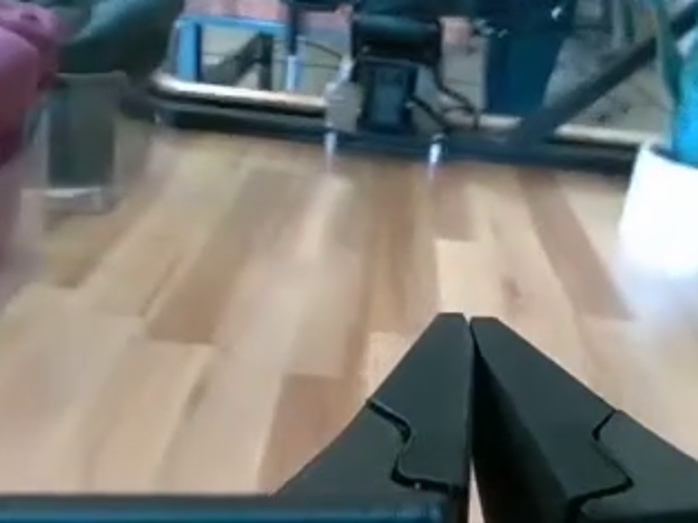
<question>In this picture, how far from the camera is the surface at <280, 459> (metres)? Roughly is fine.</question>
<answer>0.35 m.</answer>
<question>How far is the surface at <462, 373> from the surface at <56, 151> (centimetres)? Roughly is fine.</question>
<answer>56 cm.</answer>
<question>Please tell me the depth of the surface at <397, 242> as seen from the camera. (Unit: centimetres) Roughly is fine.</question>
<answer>56 cm.</answer>
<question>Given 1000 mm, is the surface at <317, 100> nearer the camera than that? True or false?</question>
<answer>True.</answer>
